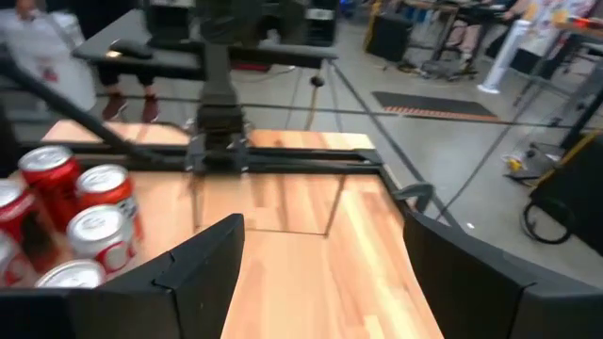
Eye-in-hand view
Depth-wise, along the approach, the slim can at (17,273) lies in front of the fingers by 17.0 centimetres.
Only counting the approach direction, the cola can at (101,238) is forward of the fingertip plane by 18.7 centimetres.
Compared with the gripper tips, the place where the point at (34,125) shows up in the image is higher.
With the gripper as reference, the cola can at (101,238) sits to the left.
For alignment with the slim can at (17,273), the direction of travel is left.
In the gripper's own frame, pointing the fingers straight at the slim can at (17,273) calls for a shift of 31.6 centimetres left and 16.2 centimetres down.
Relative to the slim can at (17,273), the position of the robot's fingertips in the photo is higher.
